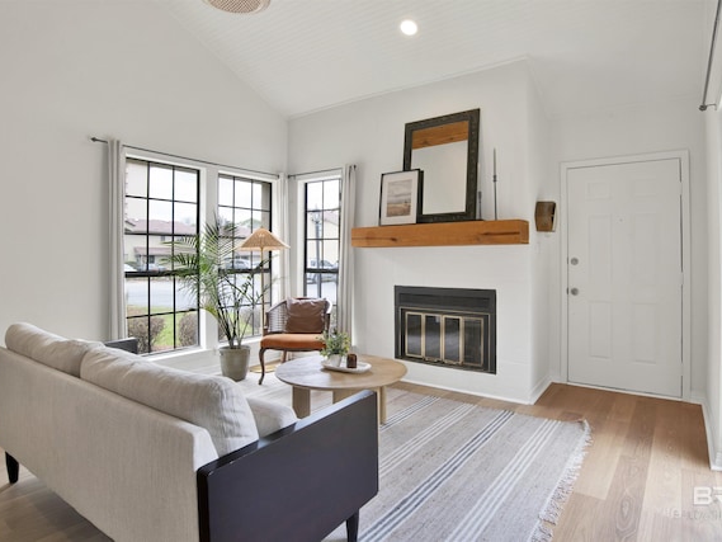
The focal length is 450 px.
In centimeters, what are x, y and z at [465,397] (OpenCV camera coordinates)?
(90, 110, 390)

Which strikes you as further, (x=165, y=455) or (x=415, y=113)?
(x=415, y=113)

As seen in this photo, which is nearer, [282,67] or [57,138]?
[57,138]

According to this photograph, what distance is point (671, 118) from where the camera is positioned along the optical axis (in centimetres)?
379

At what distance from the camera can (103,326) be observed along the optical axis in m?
3.93

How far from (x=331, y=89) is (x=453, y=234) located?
2.16 m

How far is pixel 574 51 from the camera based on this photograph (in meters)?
3.58

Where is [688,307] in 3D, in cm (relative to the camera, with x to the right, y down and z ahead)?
(274, 31, 373)

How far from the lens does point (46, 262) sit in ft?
11.8

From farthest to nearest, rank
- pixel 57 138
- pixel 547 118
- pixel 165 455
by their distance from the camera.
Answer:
pixel 547 118 > pixel 57 138 > pixel 165 455

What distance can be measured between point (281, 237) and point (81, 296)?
2.20 metres

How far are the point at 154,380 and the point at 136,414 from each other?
0.41ft

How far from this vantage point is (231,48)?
4.60 metres

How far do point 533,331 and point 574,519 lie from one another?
1910 mm

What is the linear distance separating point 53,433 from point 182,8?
3.90 m

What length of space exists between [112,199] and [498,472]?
360cm

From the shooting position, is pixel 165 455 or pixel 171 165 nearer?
pixel 165 455

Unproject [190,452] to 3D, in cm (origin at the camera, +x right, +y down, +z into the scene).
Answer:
(-48, 51, 129)

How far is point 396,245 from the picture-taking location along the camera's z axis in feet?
14.0

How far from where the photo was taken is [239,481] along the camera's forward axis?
134 cm

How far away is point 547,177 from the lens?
4.31m

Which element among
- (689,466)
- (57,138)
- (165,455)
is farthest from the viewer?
(57,138)

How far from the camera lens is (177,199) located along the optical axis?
4585 mm
